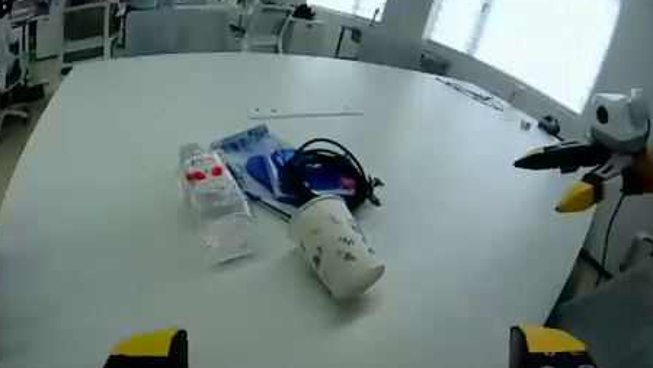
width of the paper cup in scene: 0.054 m
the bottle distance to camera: 0.281 m
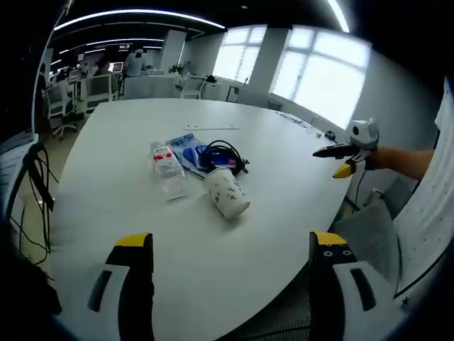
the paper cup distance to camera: 0.268 m
